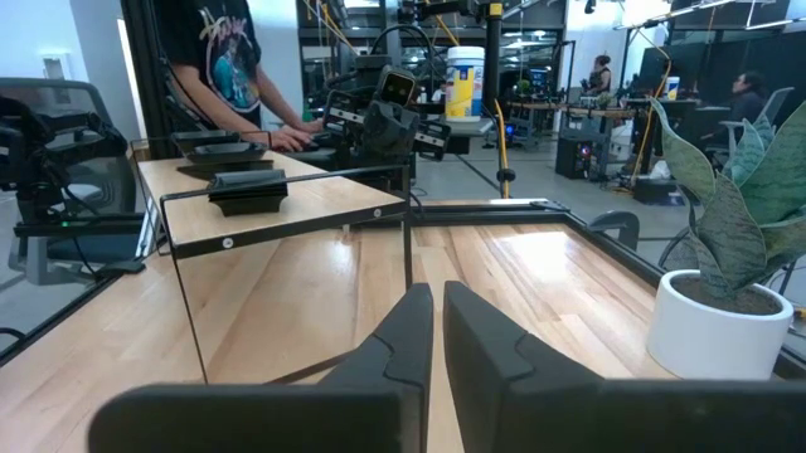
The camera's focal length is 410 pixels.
Query: How far forward of the tool tip is the potted plant at 723,318, along the tool axis? Use cm. Return JSON.
Result: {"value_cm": 18.9}
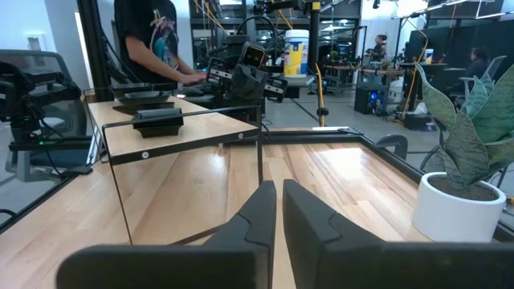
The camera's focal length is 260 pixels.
Query: How far forward of the tool tip is the potted plant at 461,203, along the tool axis? Use cm. Return JSON.
Result: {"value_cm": 18.9}
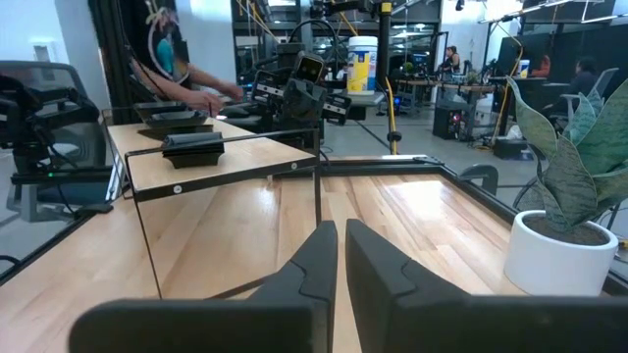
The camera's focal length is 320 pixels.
Query: How far forward of the tool tip is the potted plant at 563,248, along the tool axis? Use cm. Return JSON.
Result: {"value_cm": 18.9}
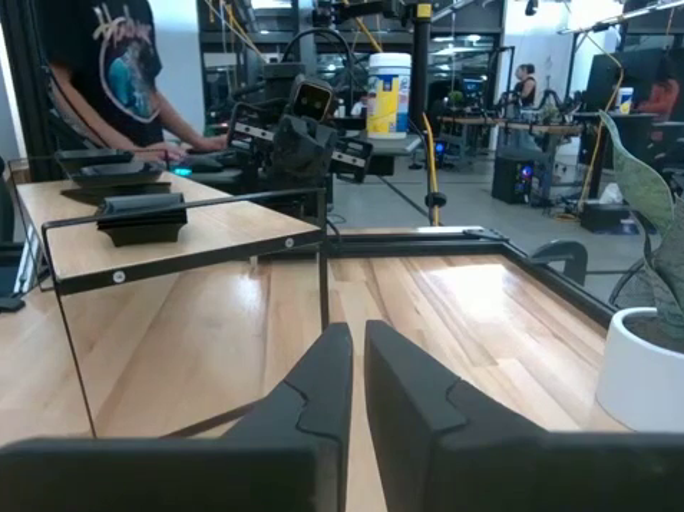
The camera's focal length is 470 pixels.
Query: How far forward of the tool tip is the potted plant at 683,363, along the tool axis? Use cm. Return JSON.
Result: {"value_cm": 18.9}
